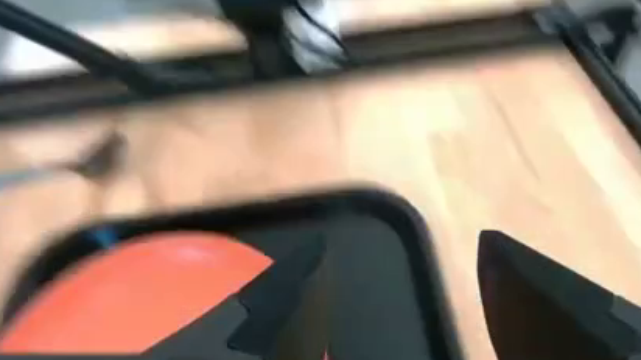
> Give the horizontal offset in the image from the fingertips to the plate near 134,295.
18.7 centimeters to the left
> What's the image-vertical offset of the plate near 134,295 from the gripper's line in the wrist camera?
18.5 centimeters down
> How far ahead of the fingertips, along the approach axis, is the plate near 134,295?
24.4 centimeters
